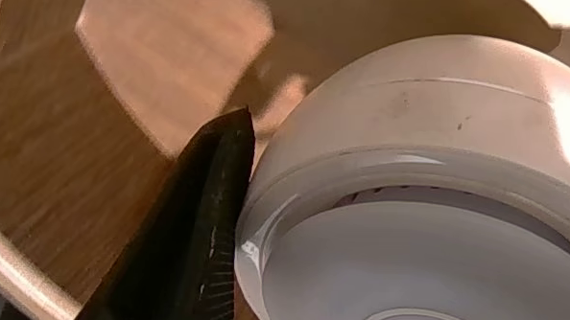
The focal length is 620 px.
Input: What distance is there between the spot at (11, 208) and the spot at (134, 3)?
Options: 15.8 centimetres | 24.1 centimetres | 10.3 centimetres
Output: 10.3 centimetres
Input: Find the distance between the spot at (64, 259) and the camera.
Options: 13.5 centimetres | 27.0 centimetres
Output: 27.0 centimetres
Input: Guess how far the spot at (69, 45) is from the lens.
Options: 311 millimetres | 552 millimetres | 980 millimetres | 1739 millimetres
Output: 311 millimetres
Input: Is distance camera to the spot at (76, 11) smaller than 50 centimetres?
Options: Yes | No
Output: Yes
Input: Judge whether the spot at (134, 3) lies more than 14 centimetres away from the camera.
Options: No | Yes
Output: Yes
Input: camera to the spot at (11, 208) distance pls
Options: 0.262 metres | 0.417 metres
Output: 0.262 metres
